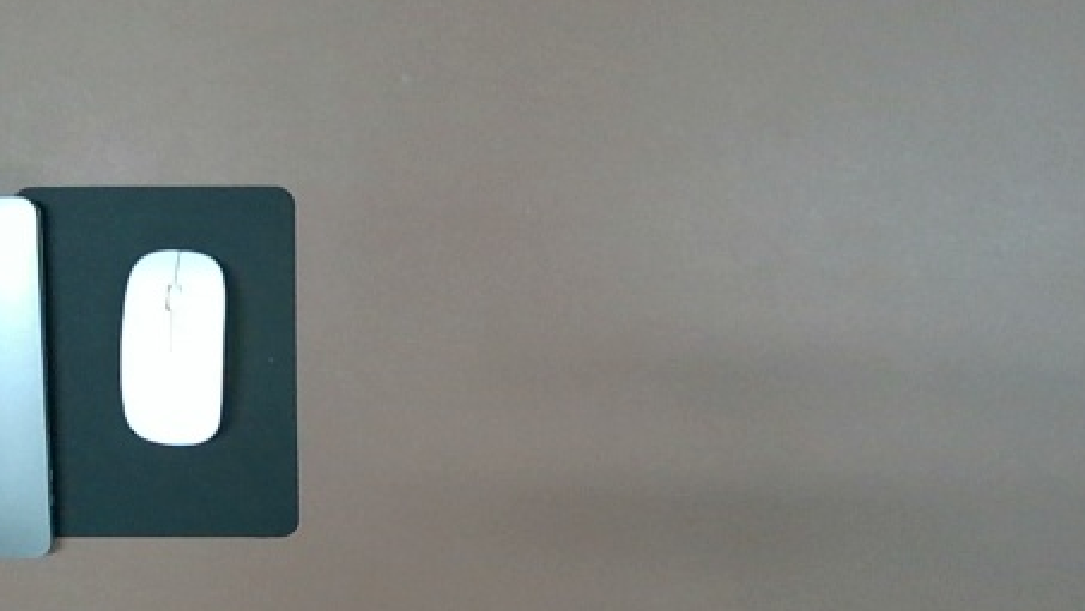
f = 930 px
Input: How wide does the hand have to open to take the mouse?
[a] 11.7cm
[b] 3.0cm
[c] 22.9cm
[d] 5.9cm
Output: d
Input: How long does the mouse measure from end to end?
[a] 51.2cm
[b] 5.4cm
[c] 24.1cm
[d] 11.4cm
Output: d
